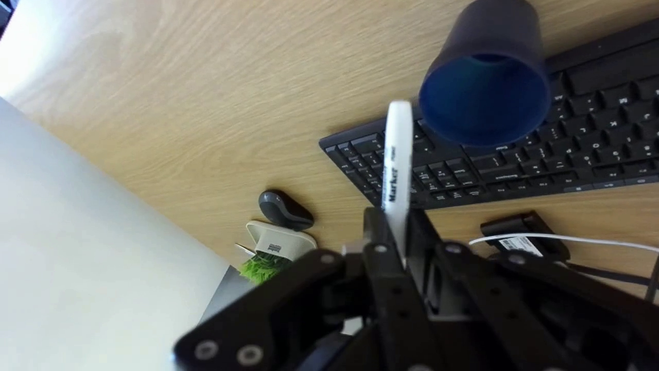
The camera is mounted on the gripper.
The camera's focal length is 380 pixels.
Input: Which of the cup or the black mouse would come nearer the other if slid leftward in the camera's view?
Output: The cup.
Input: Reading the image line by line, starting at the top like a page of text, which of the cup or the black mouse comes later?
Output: The black mouse.
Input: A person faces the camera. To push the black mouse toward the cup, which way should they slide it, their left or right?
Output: Left.
